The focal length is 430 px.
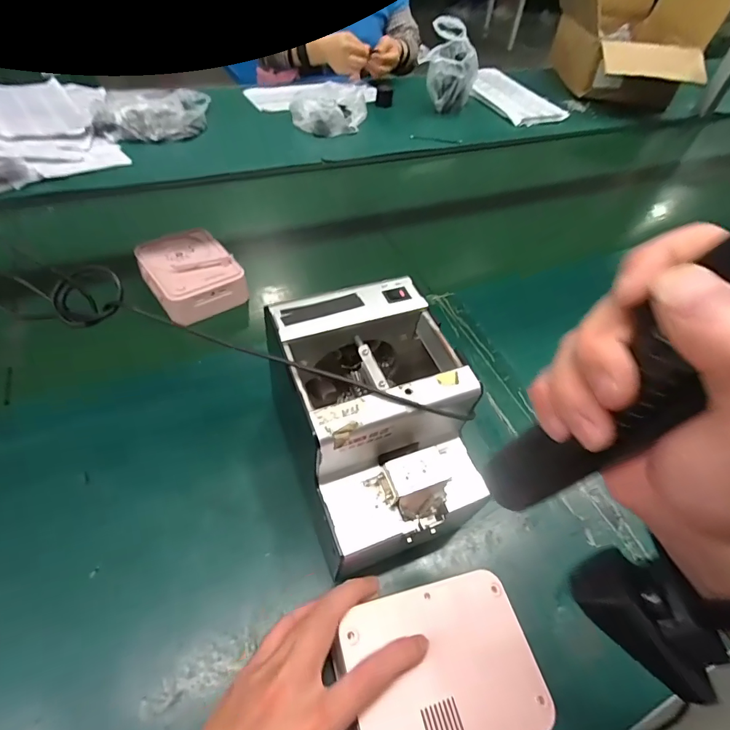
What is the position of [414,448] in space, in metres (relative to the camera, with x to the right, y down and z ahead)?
(0.039, 0.066, 0.338)

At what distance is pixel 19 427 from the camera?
0.408 meters

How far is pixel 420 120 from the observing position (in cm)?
103.5

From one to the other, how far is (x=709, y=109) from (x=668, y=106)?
0.094 meters

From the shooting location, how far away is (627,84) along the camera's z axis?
1.065 metres

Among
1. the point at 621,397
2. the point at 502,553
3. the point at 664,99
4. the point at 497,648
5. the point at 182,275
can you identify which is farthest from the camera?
the point at 664,99

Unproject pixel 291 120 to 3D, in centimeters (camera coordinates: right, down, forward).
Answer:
(-15.6, -51.8, 90.4)

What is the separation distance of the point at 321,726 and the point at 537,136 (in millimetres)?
1168

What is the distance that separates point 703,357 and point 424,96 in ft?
3.577

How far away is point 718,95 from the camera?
1087 millimetres

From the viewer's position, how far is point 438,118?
1.033 metres

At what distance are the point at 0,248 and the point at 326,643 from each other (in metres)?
0.739

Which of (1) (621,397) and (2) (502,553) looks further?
(2) (502,553)

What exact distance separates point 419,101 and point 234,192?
490 mm

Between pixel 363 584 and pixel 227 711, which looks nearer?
pixel 227 711

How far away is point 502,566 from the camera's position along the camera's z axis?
37.1 centimetres

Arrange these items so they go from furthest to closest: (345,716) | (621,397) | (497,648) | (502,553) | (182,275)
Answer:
(182,275) > (502,553) > (497,648) > (345,716) > (621,397)

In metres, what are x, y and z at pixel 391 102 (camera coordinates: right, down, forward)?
(0.062, -0.618, 1.006)

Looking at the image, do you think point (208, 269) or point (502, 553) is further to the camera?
point (208, 269)

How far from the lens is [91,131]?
2.462ft

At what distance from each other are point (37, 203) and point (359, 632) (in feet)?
2.354

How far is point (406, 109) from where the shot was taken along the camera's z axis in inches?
40.19

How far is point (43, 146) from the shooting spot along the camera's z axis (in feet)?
2.275
